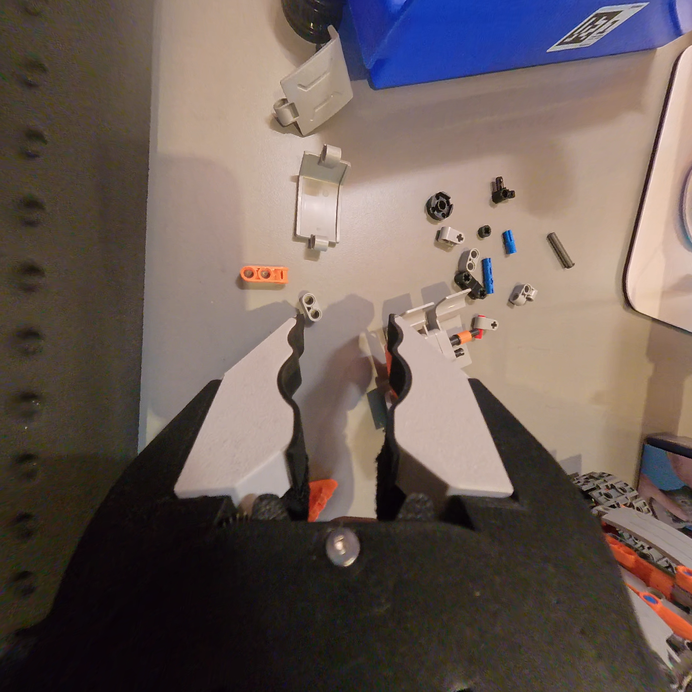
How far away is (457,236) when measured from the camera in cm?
18.5

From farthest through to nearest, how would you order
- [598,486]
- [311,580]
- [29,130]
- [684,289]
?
[684,289]
[598,486]
[29,130]
[311,580]

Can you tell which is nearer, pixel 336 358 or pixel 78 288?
pixel 78 288

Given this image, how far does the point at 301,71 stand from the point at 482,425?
0.537ft

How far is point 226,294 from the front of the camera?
0.148 metres

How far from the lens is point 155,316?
13.8 centimetres

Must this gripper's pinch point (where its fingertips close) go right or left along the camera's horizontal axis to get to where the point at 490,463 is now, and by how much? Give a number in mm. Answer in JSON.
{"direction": "right", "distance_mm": 33}

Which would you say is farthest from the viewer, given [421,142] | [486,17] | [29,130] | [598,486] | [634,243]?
[634,243]

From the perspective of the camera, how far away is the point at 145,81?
0.122m

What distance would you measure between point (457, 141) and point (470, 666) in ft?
0.753

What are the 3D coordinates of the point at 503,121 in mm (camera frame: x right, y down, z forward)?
(104, -149, 192)

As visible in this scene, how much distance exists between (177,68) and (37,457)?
0.175 meters

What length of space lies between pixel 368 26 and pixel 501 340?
18.8 cm

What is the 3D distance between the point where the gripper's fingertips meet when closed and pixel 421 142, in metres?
0.119

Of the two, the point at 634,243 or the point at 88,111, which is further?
the point at 634,243

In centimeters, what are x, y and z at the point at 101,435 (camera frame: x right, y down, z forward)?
(-10.0, 3.7, 11.9)

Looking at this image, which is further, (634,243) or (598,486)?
(634,243)

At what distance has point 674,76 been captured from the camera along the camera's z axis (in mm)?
239

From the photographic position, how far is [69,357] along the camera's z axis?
0.113 metres

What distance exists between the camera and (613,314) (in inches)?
9.73

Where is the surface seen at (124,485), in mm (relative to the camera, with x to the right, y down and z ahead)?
(-47, 30, 62)

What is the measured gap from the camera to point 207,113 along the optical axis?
0.449 feet

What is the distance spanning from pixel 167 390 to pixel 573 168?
30.9 cm

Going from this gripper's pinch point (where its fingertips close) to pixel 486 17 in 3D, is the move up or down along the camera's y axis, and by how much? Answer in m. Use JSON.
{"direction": "up", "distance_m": 0.129}

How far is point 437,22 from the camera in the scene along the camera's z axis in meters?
0.120

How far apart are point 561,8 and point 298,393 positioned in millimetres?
230

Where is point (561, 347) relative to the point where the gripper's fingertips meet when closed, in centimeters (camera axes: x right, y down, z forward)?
(17.1, 1.6, 7.8)
